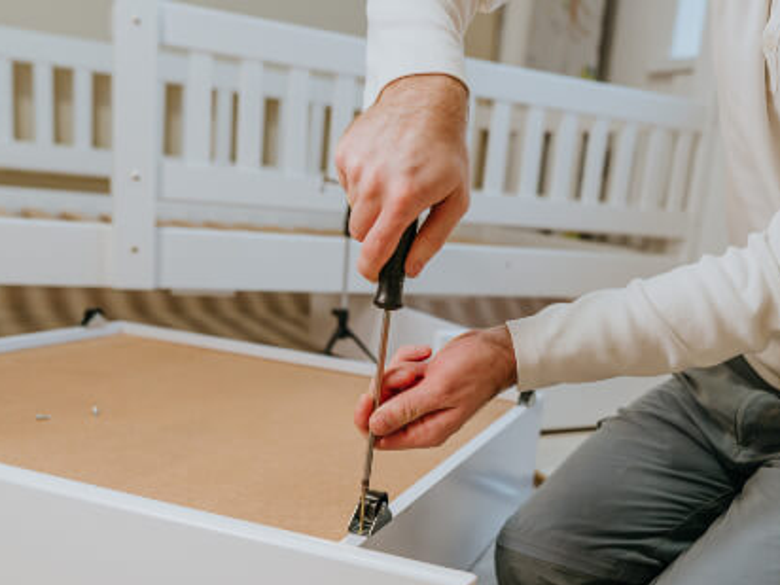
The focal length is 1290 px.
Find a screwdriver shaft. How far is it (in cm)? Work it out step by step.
Pixel: (375, 406)
Opposite edges: (360, 527), (387, 311)
Span in the image = sqrt((387 - 360)**2 + (527 - 311)**2) = 218 px
Physical span ~ 15.3 cm
Depth = focal length * physical span / span in the image = 1290 * 15.3 / 218 = 90.5 cm
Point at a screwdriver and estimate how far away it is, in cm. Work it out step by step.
Pixel: (387, 307)
Opposite edges: (364, 531), (413, 220)
Span in the image = sqrt((413 - 364)**2 + (531 - 220)**2) = 315 px
Physical span ~ 21.6 cm
Depth = focal length * physical span / span in the image = 1290 * 21.6 / 315 = 88.5 cm
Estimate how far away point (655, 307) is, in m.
0.950
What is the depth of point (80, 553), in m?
0.936
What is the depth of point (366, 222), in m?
0.894
